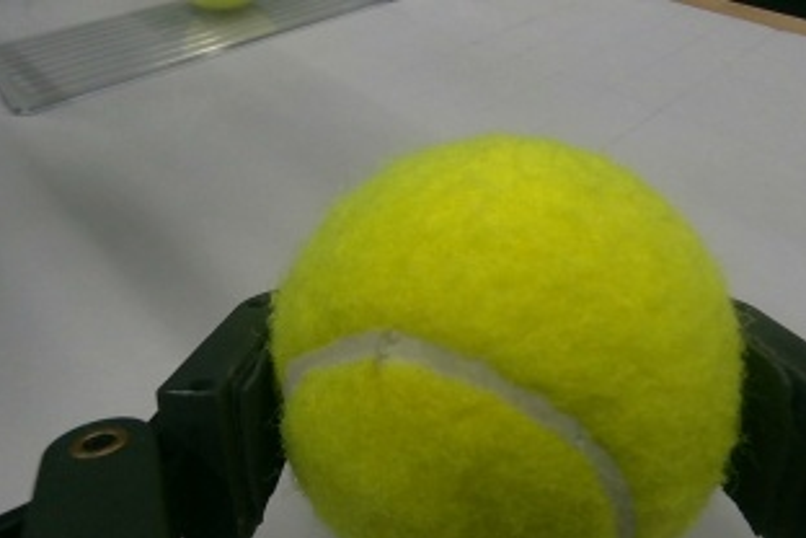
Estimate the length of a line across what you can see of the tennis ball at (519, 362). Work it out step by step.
Real size ≈ 5.2 cm
Edge pixels: (308, 493), (704, 249)
Size in pixels = sqrt((704 - 308)^2 + (493 - 249)^2) = 465 px
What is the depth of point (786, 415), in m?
0.071
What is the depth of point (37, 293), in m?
0.179
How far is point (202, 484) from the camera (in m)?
0.070
